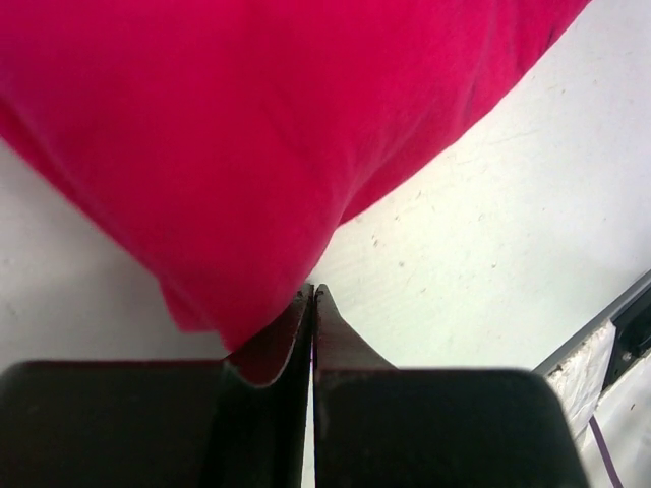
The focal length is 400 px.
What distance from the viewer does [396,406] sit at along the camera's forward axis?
0.032m

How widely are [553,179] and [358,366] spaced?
8.16 inches

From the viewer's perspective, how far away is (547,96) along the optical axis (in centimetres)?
20.4

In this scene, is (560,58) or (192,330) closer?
(192,330)

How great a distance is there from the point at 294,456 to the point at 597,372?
1.239 ft

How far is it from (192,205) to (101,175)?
1.00 inches

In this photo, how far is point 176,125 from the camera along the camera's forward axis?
0.113m

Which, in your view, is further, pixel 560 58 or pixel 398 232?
pixel 560 58

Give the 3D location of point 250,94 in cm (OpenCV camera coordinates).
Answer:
(-2.5, -4.7, 12.2)

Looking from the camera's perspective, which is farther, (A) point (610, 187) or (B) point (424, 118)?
(A) point (610, 187)

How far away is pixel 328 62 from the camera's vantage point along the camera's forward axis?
0.424ft

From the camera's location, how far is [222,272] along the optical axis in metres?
0.127

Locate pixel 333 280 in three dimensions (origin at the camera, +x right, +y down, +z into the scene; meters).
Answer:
(0.000, 0.013, 0.155)

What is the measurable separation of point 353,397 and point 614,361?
444 mm

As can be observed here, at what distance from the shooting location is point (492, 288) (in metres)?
0.226

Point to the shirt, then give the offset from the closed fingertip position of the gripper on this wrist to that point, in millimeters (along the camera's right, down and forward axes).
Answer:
(254,132), offset (-16, -61, -23)

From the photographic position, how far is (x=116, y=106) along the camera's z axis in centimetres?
10.5

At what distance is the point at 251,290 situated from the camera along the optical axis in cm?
13.3
